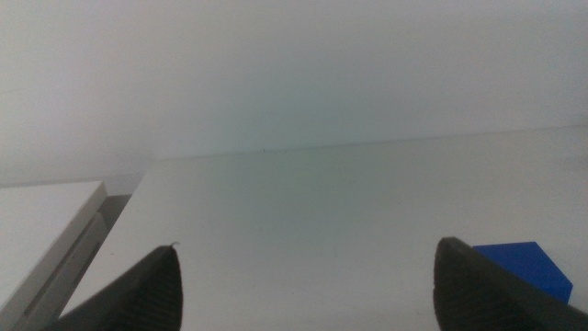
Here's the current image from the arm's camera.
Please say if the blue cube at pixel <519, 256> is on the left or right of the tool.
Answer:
Right
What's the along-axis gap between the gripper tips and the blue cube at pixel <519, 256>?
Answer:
About 16.3 centimetres
